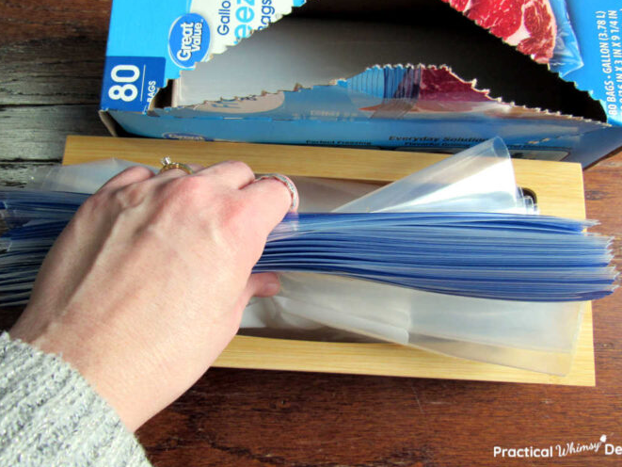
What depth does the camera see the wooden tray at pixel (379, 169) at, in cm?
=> 37.8 cm
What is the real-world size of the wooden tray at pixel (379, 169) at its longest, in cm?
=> 29.3 cm
